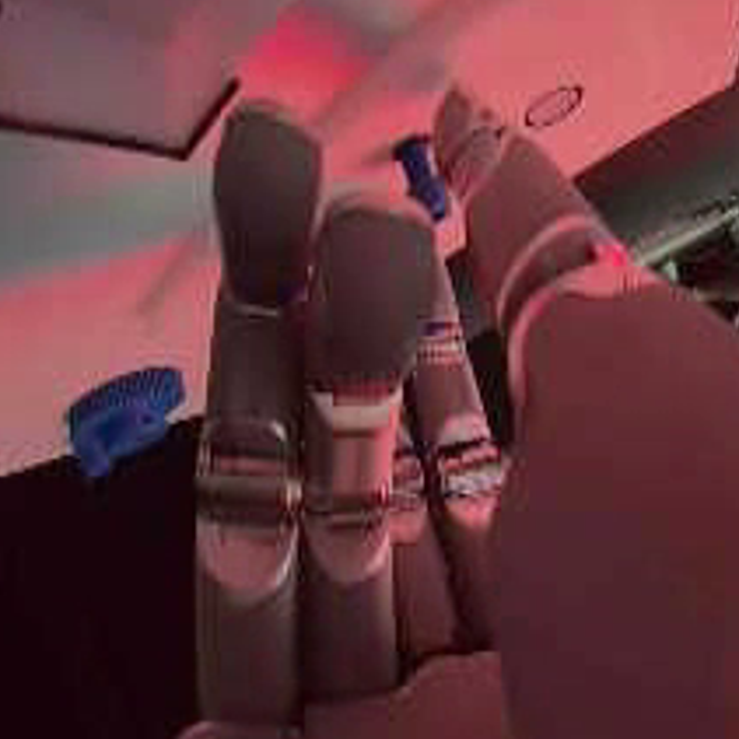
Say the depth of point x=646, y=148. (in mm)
234 mm
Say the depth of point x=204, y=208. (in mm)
137 mm
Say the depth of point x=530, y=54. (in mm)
120 mm
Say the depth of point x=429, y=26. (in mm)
100 mm
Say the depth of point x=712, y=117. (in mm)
218 mm
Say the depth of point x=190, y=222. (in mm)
139 mm
